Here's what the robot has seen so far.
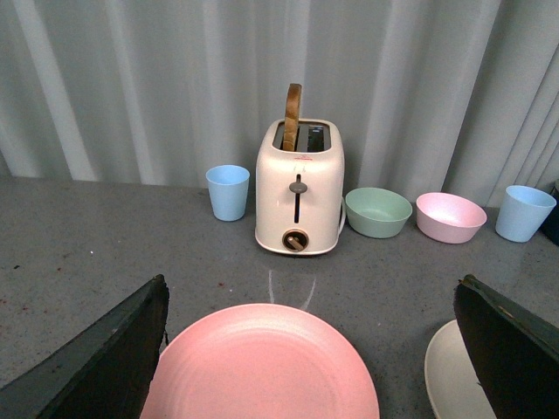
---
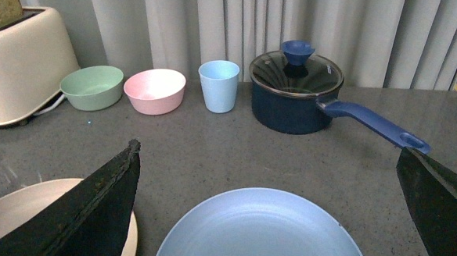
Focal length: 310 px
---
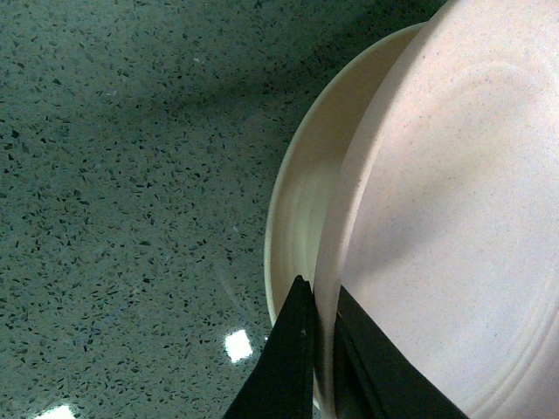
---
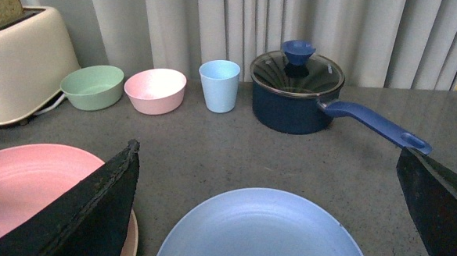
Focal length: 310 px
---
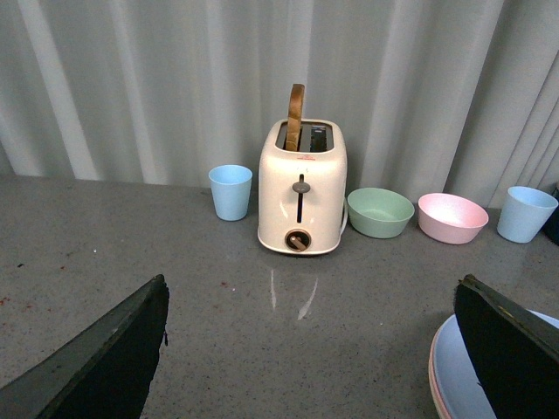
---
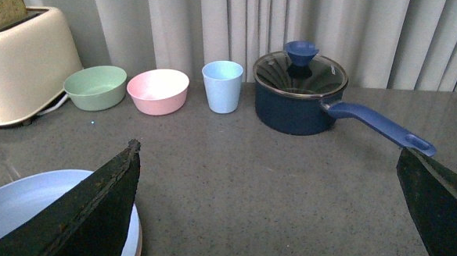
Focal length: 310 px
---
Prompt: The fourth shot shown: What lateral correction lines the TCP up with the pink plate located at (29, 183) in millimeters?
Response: Left: 288 mm.

